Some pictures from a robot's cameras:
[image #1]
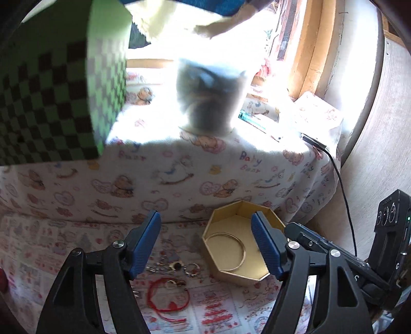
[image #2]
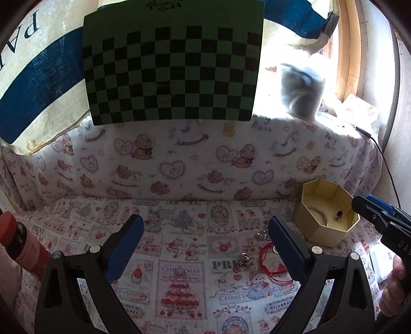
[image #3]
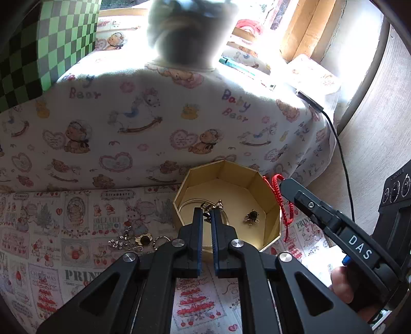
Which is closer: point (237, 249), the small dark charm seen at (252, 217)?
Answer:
Point (237, 249)
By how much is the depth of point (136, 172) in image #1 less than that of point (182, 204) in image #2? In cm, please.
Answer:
8.8 centimeters
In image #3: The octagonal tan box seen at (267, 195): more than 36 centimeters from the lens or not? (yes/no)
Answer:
No
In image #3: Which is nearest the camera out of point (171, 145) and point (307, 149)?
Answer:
Point (171, 145)
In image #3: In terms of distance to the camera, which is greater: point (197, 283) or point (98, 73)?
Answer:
Point (197, 283)
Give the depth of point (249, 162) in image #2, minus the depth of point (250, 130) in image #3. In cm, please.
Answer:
4.8 centimeters
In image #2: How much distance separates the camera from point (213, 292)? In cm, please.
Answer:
13.6 centimeters
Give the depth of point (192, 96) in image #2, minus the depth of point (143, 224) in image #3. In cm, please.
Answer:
-3.0 centimeters
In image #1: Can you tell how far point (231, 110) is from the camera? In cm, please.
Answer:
15.3 centimeters
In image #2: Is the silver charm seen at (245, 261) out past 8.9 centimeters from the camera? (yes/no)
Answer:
Yes
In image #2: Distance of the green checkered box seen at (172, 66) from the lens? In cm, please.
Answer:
11.3 centimeters
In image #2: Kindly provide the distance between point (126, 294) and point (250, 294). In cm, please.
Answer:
13.8 centimeters
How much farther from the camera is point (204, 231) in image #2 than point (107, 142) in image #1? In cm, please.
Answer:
8.0 centimeters
